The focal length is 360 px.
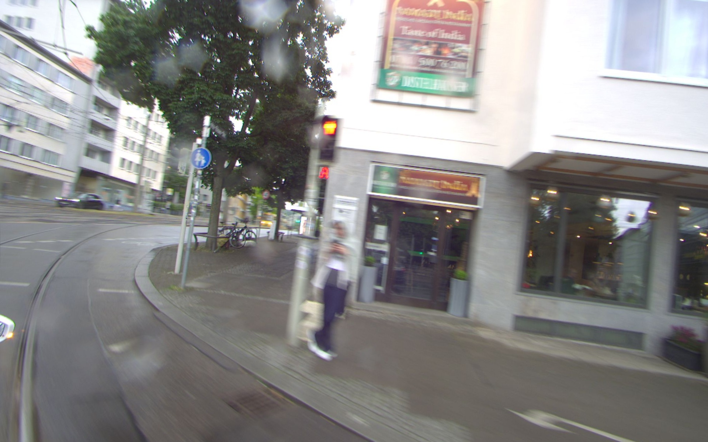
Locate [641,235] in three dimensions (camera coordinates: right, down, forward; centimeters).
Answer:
(587, 10, 749)

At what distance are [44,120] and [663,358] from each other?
165ft

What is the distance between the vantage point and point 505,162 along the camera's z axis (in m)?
7.35

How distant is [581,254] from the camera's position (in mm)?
17105

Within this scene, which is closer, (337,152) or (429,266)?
(337,152)

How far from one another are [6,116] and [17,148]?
2.93 m

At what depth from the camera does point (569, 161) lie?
657cm

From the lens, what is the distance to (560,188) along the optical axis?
726 centimetres

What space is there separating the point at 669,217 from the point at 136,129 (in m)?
59.2

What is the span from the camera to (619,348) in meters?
7.07

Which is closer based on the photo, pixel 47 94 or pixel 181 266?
pixel 181 266

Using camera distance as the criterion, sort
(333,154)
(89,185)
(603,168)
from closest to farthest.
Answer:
(333,154) < (603,168) < (89,185)

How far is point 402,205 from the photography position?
7.94 m

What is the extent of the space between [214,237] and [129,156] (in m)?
46.6

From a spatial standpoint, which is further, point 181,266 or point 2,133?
point 2,133

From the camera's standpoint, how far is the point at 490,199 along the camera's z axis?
7.36m

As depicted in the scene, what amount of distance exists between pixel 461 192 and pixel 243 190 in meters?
12.2

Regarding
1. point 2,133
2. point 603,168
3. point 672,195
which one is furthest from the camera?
point 2,133

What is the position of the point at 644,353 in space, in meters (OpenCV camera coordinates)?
(5.58, 2.28, 7.02)

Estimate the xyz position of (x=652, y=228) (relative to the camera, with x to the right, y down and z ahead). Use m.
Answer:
(5.85, -0.04, 7.17)

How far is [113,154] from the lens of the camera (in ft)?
155

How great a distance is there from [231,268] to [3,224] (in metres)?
9.67

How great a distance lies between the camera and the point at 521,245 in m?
7.26
